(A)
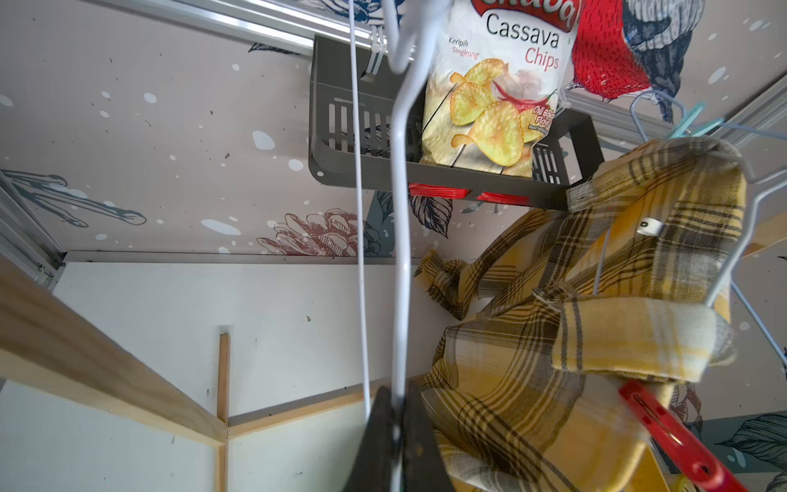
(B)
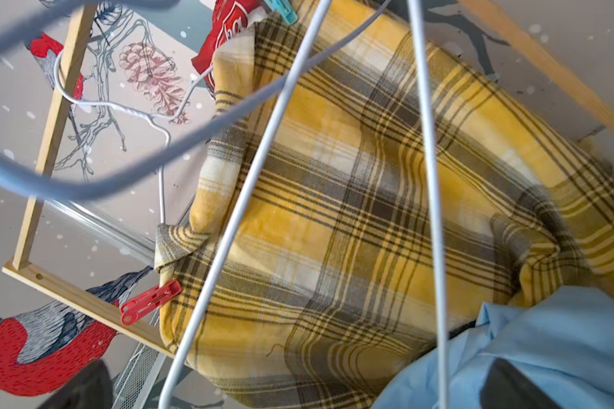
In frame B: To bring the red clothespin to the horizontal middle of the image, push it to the right.
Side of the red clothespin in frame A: right.
